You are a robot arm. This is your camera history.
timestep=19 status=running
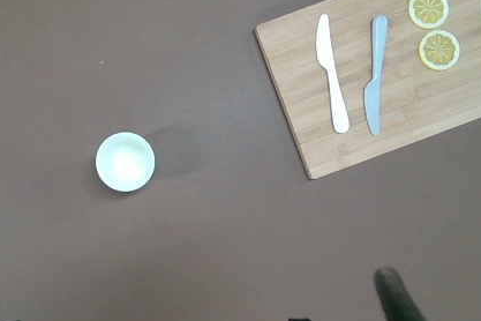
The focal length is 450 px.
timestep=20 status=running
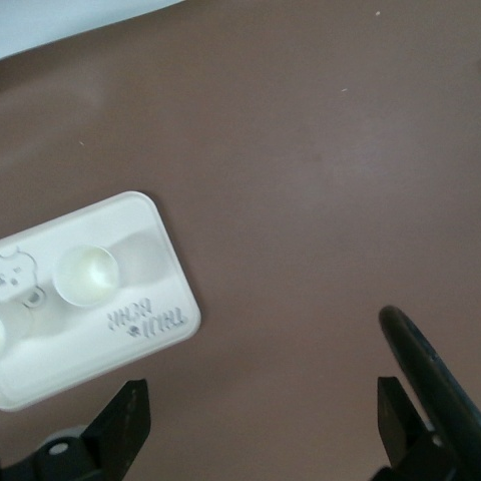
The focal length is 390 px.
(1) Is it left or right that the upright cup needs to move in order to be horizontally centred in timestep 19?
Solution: right
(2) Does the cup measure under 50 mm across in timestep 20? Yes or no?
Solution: no
